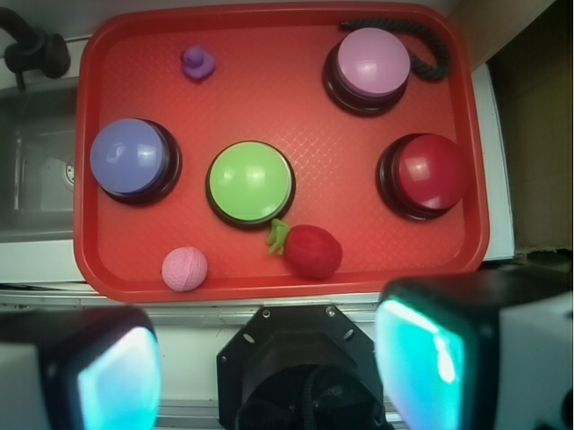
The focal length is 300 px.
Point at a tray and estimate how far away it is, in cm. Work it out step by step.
Location: (264, 94)
Opposite edges: (75, 160), (478, 140)
Size in pixels = sqrt((478 - 75)^2 + (160 - 140)^2) = 403 px
True size ≈ 41.4 cm
Distance = focal length * true size / size in pixels = 300 * 41.4 / 403 = 30.8 cm
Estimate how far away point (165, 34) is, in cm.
31.1
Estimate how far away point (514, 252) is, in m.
0.311
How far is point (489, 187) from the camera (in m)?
0.314
